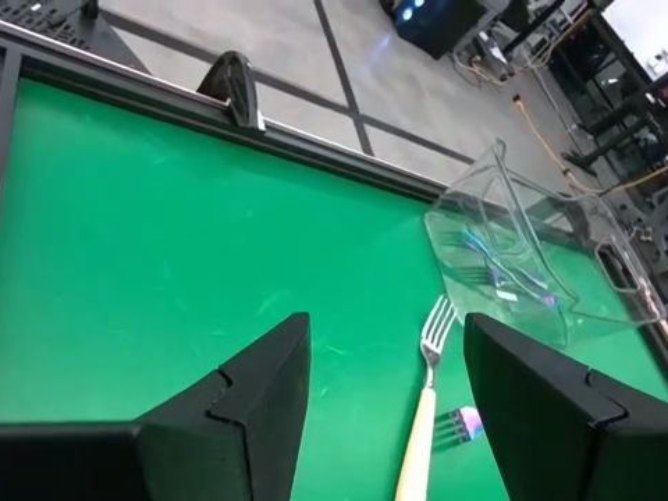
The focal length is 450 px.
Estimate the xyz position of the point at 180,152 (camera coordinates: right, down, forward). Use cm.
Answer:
(-10.7, -6.8, 31.7)

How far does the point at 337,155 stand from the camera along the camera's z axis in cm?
41.3

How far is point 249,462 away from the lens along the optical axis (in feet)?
0.202

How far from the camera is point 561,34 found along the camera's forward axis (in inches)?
182.75

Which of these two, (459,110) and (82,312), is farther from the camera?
(459,110)

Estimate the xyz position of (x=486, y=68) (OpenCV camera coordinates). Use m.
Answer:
(1.348, -1.605, 3.939)

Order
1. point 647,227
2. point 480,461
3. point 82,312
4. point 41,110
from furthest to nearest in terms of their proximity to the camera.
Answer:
point 647,227 → point 480,461 → point 41,110 → point 82,312

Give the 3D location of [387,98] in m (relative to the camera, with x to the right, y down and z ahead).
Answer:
(0.302, -0.855, 2.526)

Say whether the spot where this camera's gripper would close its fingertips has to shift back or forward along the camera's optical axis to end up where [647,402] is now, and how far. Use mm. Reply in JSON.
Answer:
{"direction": "back", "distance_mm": 47}

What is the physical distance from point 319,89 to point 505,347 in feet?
7.135

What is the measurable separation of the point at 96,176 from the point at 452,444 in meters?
0.305

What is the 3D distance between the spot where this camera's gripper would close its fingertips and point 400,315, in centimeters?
26.7

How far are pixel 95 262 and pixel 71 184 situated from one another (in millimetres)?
50

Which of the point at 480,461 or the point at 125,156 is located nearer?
the point at 125,156

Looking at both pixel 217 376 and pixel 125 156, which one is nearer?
pixel 217 376

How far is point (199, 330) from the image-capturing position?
0.258 meters

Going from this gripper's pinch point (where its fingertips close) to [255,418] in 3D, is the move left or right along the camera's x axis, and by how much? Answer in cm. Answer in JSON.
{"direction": "left", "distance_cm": 2.4}

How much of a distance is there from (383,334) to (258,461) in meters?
0.289

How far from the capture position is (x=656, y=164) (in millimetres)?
3598

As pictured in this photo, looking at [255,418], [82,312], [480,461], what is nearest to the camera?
[255,418]

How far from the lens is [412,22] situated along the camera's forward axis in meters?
3.083

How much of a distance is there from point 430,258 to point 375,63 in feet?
8.135

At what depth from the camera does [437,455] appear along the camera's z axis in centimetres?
31.9

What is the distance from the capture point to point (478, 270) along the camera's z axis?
0.419 m

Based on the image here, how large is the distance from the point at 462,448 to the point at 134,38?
169.2 centimetres

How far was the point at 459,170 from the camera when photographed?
8.567 ft

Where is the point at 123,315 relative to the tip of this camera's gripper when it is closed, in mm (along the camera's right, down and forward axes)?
(-123, 14, 127)
